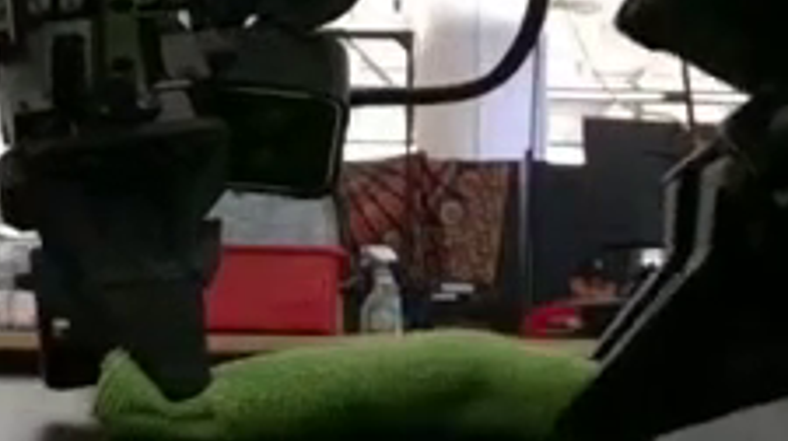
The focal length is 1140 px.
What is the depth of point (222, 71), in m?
0.359
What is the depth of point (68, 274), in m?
0.329
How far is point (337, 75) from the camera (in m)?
0.366
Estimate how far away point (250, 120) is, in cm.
37.1
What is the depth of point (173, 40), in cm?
35.8
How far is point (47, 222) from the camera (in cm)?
31.6
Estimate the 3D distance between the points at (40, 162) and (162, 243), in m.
0.040
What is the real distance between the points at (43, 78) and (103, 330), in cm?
8.4
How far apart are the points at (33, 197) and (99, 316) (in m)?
0.038
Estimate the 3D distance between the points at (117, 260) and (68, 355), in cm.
11.5
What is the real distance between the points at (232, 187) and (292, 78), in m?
0.061
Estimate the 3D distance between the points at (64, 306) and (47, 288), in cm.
1.0
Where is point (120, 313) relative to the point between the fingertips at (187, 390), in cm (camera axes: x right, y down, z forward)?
-1.8, -2.0, 0.3
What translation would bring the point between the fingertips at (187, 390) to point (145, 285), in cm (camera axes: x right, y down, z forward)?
-1.2, -2.7, 0.8
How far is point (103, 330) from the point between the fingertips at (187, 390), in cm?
3.3
